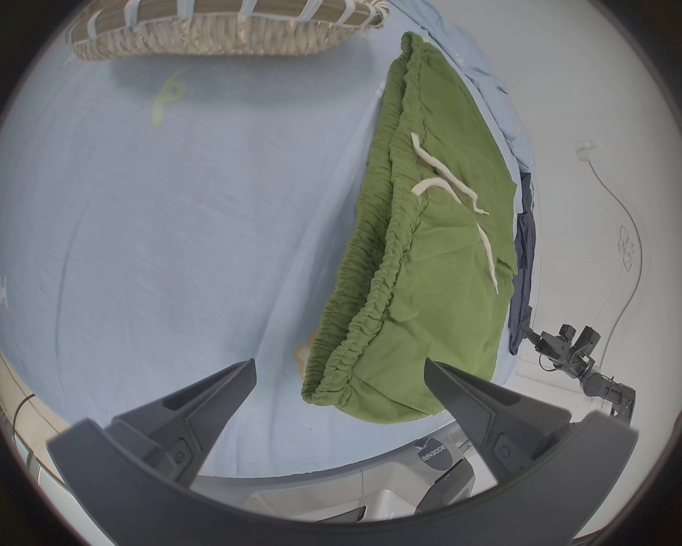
Estimate the true distance between pixel (394, 211) and pixel (399, 371).

roughly 12.2 cm

is pixel (383, 375) closer than 8 cm to the camera
Return a boolean.

false

Does pixel (367, 167) or pixel (336, 330) sit farther from the camera?

pixel (367, 167)

I need to know: is pixel (221, 207) nearer the camera than pixel (399, 371) is? Return a boolean.

true

what is distance of pixel (394, 211) to the camera

roughly 11.8 cm

How far off is pixel (406, 215) from whoever took this picture?

roughly 12.0 cm

